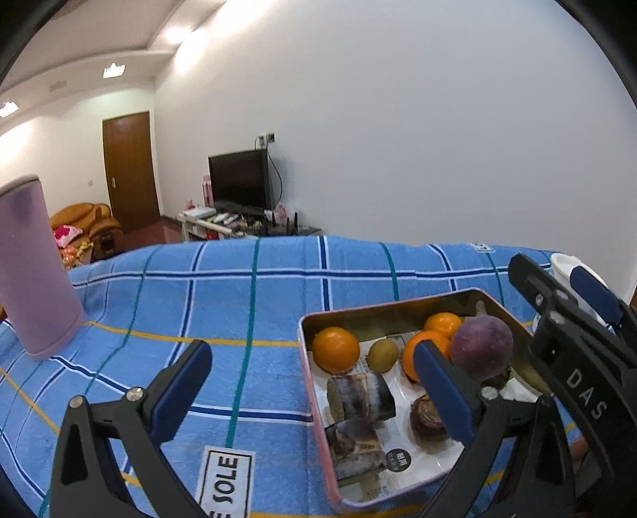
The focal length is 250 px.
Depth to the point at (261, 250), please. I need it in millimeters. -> About 286 mm.
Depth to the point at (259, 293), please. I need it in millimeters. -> About 259 mm.
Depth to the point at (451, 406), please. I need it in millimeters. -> About 67 mm.
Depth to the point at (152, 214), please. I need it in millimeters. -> About 3569 mm.
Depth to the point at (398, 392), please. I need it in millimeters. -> About 171 mm.
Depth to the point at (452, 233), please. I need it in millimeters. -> About 1047 mm.
